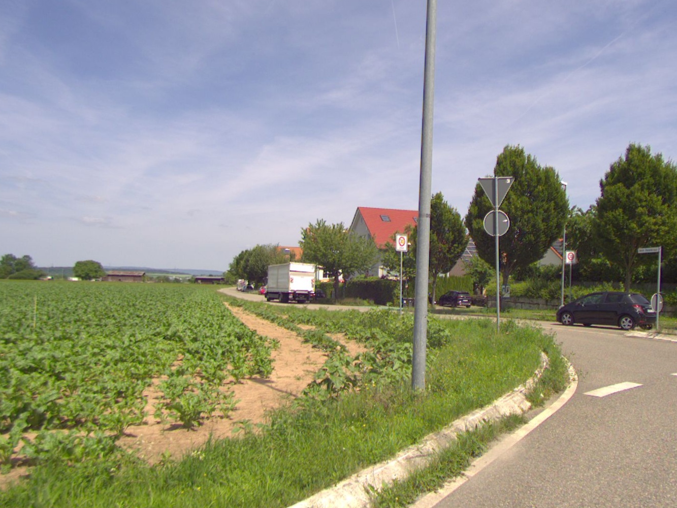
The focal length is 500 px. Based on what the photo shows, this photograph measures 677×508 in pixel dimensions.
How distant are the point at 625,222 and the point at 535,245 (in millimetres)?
5616

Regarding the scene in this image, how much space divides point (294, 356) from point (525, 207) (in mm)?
19833

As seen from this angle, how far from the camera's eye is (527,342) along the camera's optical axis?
9.47 meters

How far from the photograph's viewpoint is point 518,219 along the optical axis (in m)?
28.2

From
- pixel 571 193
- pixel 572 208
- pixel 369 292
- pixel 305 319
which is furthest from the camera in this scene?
pixel 369 292

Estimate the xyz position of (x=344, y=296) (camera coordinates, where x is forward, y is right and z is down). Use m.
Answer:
(59.52, 0.76, 4.93)

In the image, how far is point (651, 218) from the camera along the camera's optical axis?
2259cm

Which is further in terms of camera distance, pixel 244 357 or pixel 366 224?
pixel 366 224

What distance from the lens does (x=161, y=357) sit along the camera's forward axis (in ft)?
33.7

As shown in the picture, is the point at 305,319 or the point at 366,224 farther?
the point at 366,224

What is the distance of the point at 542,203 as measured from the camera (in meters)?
28.2

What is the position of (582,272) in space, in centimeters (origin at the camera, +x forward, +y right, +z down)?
(3389, 1663, 118)

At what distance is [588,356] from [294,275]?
1453 inches

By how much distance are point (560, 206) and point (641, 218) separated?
586cm

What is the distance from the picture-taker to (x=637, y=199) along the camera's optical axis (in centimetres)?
2321

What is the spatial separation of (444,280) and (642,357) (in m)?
44.1

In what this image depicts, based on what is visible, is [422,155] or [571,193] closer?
[422,155]

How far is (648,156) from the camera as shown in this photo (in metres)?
23.6

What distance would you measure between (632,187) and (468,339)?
55.6 feet

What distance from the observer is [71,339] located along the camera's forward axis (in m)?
13.1

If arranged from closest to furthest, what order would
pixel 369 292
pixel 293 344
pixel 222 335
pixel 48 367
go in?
pixel 48 367
pixel 222 335
pixel 293 344
pixel 369 292

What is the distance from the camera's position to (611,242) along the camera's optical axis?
24.1 meters

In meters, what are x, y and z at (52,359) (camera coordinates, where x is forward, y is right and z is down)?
(8.76, -4.91, 1.76)
